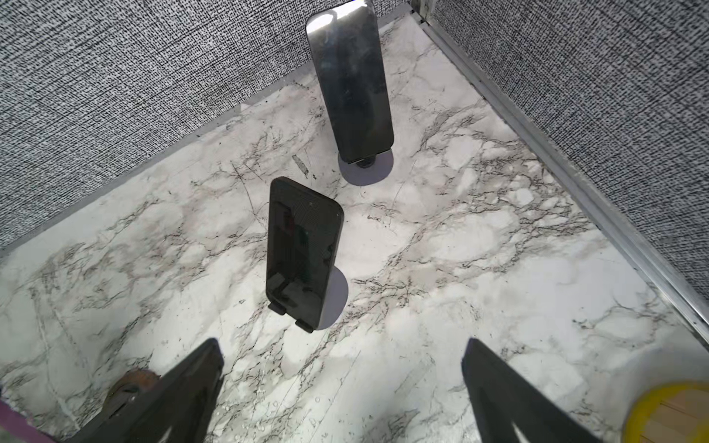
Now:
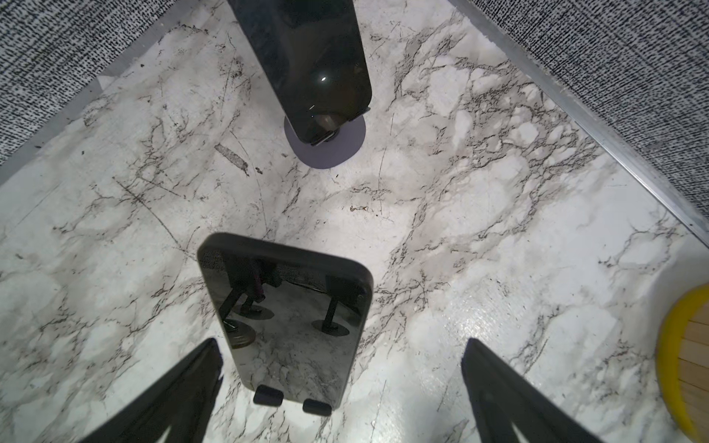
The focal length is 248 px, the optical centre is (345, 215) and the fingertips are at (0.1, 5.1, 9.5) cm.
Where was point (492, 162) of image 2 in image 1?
[487, 211]
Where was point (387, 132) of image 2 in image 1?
[408, 171]
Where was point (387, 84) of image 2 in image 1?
[416, 139]
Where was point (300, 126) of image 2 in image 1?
[343, 150]
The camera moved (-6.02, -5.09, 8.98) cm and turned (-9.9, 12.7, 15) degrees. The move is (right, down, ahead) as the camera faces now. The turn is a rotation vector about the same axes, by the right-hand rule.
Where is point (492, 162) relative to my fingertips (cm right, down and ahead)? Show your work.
Same point in image 1: (487, 211)
Lens distortion: small
Corrected for the turn = (487, 211) rotated by (9.9, -12.7, -15) degrees = (414, 143)
Parallax in x = 414 − 492 = -78 px
Pixels from centre = 414 − 345 = 69 px
Depth = (focal length × move right − pixels from centre × move ahead) ÷ parallax = (248 × (-6.02) − 69 × 8.98) ÷ (-78) = (-1492.96 − 619.62) ÷ (-78) = -2112.58 ÷ (-78) = 27.1 cm
Right of the camera ≈ 16.1 cm
Down from the camera ≈ -5.4 cm
Offset = (right, down, depth) − fingertips = (16.1, -5.4, 27.1) − (0.1, 5.1, 9.5) = (16.0, -10.5, 17.6) cm
Between the fingers? no
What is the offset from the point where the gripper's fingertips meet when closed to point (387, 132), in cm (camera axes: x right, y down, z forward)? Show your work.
Same point in image 1: (408, 171)
Lens distortion: small
Corrected for the turn = (408, 171) rotated by (9.9, -12.7, -15) degrees = (335, 119)
Parallax in x = 335 − 387 = -52 px
Pixels from centre = 335 − 345 = -10 px
Depth = (focal length × move right − pixels from centre × move ahead) ÷ parallax = (248 × (-6.02) − (-10) × 8.98) ÷ (-52) = (-1492.96 − (-89.8)) ÷ (-52) = -1403.16 ÷ (-52) = 27.0 cm
Right of the camera ≈ 4.6 cm
Down from the camera ≈ -8.3 cm
Offset = (right, down, depth) − fingertips = (4.6, -8.3, 27.0) − (0.1, 5.1, 9.5) = (4.5, -13.4, 17.5) cm
Between the fingers? no
